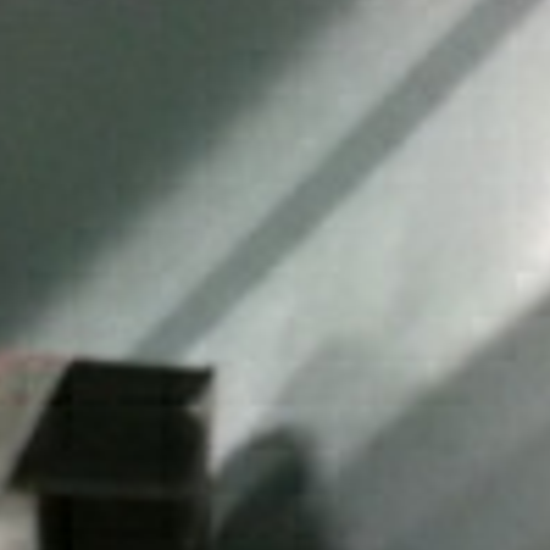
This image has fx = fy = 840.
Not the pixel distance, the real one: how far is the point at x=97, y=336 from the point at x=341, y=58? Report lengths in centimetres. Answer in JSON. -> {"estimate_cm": 4.5}
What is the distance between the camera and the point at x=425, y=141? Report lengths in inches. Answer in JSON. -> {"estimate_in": 3.2}
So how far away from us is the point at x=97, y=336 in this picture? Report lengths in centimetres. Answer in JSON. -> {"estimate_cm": 10.6}
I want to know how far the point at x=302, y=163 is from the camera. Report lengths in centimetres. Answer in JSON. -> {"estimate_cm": 9.1}
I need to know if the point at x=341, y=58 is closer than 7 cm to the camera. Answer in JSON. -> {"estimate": false}
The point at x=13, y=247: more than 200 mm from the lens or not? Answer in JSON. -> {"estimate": false}
